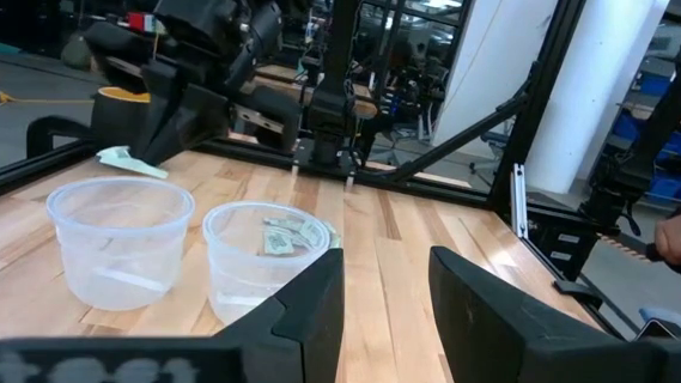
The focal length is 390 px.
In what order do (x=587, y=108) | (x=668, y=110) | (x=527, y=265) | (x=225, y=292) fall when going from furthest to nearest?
(x=587, y=108)
(x=668, y=110)
(x=527, y=265)
(x=225, y=292)

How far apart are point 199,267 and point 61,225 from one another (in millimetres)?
139

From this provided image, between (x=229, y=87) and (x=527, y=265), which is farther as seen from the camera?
(x=527, y=265)

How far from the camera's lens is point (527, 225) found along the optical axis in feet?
2.238

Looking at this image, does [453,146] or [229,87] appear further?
[453,146]

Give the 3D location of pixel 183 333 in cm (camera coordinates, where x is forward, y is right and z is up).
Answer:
(30.8, -12.4, -11.2)

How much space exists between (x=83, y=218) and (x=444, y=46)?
11.003 ft

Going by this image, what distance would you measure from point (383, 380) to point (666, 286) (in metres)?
3.035

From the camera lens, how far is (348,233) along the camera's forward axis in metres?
0.538

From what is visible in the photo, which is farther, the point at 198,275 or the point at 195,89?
the point at 198,275

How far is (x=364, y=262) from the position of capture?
474 millimetres

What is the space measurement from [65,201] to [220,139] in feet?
1.562

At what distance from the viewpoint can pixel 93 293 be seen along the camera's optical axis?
30.8 cm

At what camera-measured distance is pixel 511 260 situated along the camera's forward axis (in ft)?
1.864

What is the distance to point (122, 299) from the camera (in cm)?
31.4

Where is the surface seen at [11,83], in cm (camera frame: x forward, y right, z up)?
(351.9, -290.1, 95.5)

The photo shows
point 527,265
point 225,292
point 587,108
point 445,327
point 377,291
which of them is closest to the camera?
point 445,327

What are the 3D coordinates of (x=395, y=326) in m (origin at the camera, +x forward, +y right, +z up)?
(0.371, 0.054, -0.130)

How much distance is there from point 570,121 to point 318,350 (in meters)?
2.838

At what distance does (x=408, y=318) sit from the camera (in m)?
0.385

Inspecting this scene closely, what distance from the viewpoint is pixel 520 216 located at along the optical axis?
692 mm

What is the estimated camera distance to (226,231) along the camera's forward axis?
340 mm

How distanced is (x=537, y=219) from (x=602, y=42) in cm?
236.0
